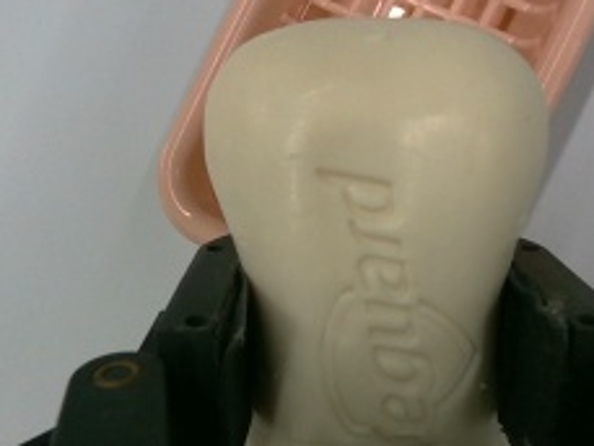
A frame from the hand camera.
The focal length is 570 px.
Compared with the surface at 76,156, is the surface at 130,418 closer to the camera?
yes
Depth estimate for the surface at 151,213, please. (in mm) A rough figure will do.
around 190mm
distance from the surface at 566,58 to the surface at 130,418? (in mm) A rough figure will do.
around 127mm
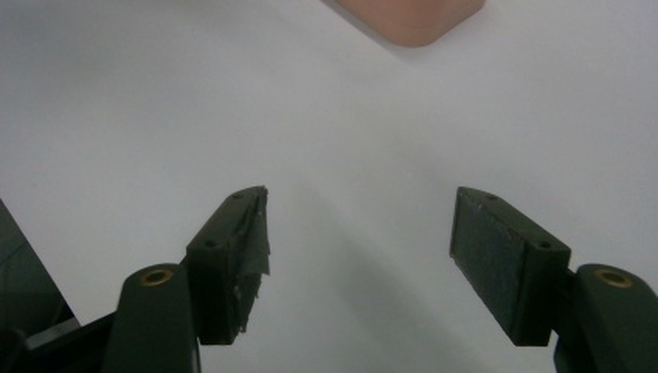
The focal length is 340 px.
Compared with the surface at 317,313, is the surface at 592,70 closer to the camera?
no
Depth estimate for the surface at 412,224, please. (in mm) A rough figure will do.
around 170mm
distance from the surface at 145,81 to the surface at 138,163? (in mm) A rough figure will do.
around 54mm
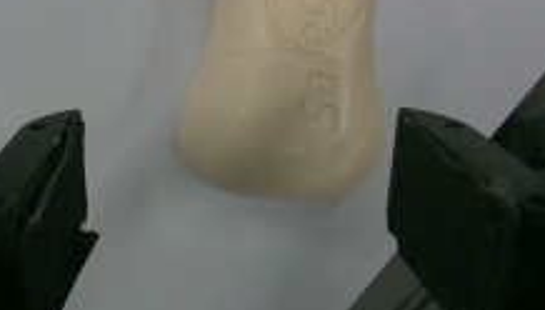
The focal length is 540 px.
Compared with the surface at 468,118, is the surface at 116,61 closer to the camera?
yes
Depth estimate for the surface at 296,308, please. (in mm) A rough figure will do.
around 179mm
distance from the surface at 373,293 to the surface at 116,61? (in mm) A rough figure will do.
around 110mm
